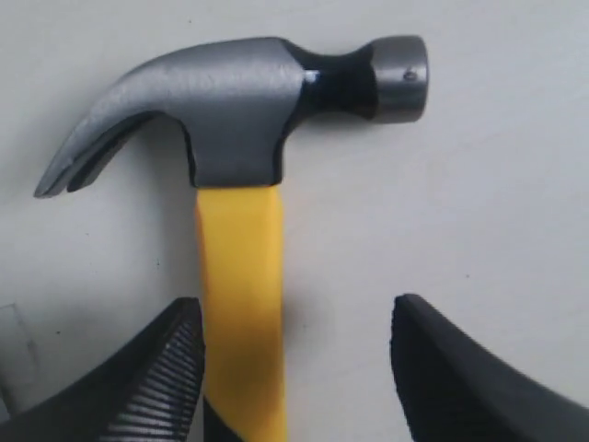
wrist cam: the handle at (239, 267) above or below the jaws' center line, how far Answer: Looks like 9 millimetres up.
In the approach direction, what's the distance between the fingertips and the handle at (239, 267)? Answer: Approximately 14 millimetres.
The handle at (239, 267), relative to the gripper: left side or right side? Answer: From what I can see, left.
